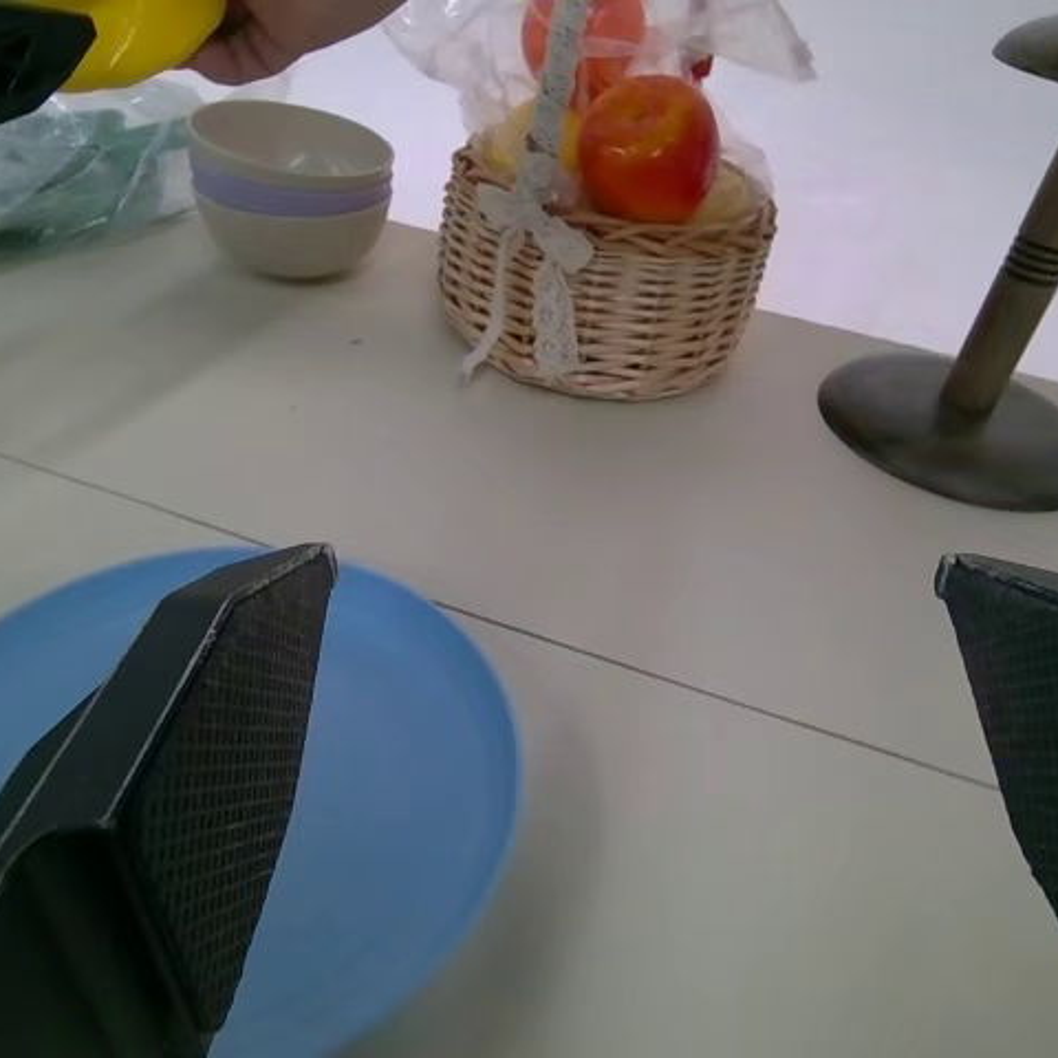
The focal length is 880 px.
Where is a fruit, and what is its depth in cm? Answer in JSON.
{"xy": [651, 142], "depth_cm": 42.9}
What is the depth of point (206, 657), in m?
0.07
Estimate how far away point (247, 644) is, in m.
0.08
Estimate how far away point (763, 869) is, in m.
0.27
